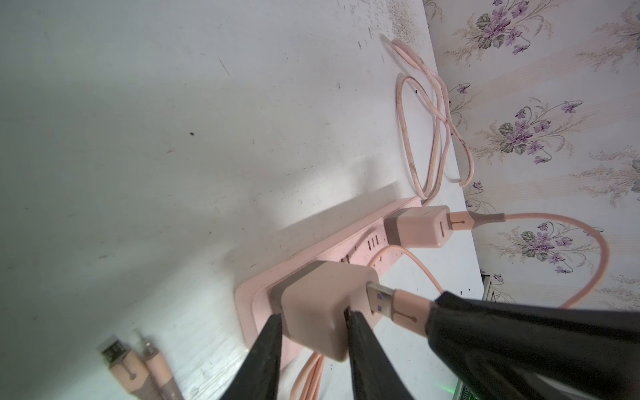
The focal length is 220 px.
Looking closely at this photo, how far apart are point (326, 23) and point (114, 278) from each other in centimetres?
25.9

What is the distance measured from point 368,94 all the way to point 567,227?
52.9 centimetres

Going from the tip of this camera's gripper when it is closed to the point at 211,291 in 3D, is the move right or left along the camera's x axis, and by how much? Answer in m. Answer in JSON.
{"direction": "left", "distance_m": 0.059}

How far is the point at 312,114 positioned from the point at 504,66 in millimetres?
502

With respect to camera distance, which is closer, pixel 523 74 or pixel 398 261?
pixel 398 261

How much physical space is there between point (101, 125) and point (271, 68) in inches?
4.49

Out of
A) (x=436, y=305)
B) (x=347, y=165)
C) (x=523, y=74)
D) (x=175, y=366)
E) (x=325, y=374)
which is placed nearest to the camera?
(x=436, y=305)

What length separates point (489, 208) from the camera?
1.788 ft

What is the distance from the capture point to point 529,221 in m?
0.501

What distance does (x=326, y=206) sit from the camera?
19.8 centimetres

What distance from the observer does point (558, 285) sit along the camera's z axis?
0.500 meters

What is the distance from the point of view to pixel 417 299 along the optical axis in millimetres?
94

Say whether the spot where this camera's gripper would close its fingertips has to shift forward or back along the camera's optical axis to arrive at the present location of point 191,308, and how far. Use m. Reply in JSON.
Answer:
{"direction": "forward", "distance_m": 0.025}

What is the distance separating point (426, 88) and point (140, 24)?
420 millimetres

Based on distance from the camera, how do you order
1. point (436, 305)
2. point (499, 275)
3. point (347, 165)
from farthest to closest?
point (499, 275) → point (347, 165) → point (436, 305)

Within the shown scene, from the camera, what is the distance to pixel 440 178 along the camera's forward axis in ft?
1.289

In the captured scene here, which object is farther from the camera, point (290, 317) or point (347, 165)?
point (347, 165)

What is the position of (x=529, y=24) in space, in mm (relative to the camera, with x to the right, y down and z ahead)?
(402, -303, 421)

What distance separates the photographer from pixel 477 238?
58.0 cm

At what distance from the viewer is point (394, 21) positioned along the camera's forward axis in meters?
0.345

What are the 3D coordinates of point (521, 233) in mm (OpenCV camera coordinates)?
(474, 79, 518)

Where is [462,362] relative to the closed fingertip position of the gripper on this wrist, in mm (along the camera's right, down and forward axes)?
(52, 4, -16)

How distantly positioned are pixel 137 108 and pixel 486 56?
62.3 cm

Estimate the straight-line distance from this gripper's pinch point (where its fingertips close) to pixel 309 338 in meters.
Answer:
0.011

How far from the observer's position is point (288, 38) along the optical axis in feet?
0.621

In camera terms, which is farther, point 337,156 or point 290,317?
point 337,156

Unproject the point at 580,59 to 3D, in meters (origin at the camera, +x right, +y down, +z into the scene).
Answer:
(0.466, -0.227, 0.394)
